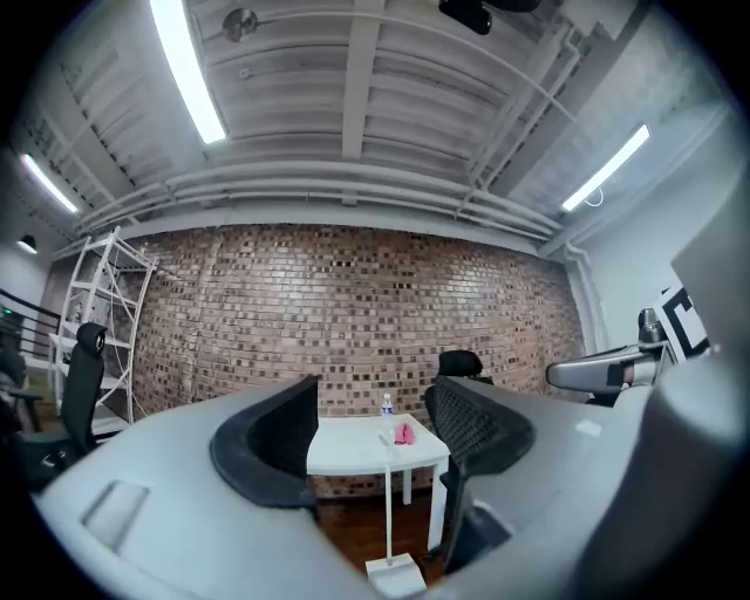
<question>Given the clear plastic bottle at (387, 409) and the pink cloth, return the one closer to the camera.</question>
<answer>the pink cloth</answer>
